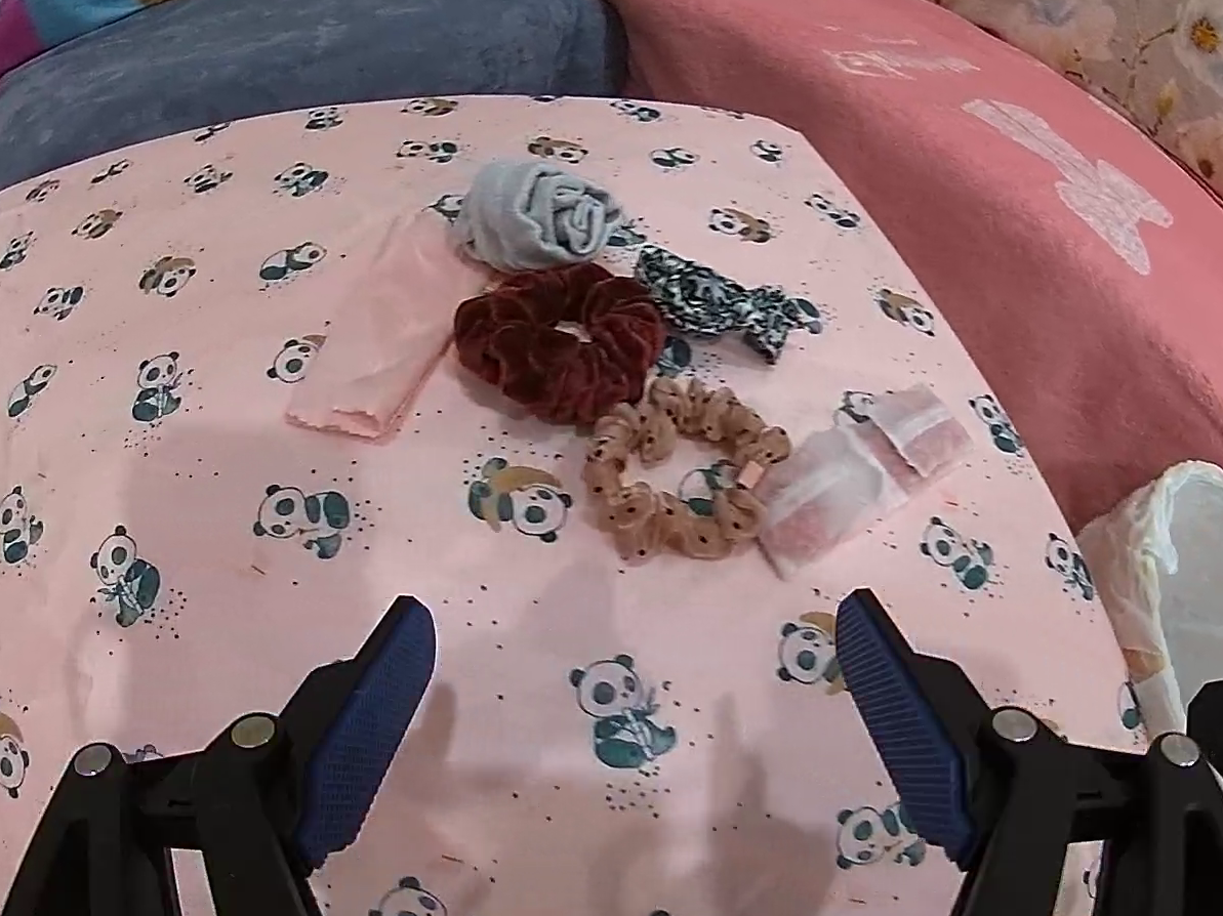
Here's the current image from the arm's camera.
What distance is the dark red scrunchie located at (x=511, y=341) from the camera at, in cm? Maybe 20.6 cm.
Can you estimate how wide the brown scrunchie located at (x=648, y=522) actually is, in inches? About 2.4 in across.
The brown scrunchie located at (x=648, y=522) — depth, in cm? Its depth is about 19.6 cm.
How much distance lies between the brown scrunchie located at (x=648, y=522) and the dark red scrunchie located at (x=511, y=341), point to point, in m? roughly 0.074 m
